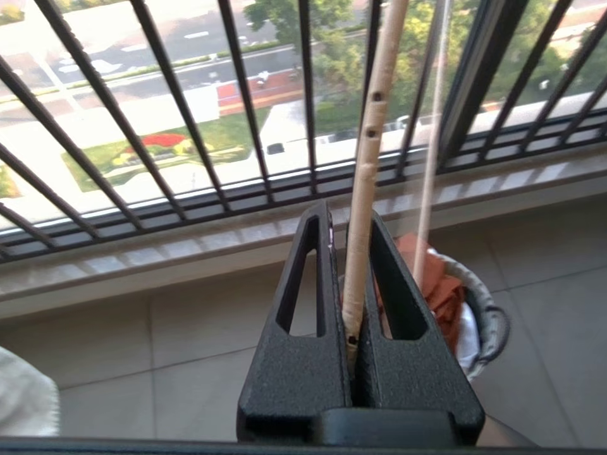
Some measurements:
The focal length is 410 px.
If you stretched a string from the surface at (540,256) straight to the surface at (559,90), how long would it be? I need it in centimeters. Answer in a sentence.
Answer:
The actual distance between the surface at (540,256) and the surface at (559,90) is close to 61.9 centimeters.
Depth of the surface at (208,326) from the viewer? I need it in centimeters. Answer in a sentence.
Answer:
In camera coordinates, the surface at (208,326) has a depth of 138.3 centimeters.
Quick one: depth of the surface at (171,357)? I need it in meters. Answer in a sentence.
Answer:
The estimated depth of the surface at (171,357) from the camera is 1.347 meters.
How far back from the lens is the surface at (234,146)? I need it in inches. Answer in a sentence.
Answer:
The surface at (234,146) has a depth from the camera of 38.3 inches.
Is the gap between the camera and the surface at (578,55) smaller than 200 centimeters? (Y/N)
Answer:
Y
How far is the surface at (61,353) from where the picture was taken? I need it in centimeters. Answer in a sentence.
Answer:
The surface at (61,353) has a depth from the camera of 136.2 centimeters.
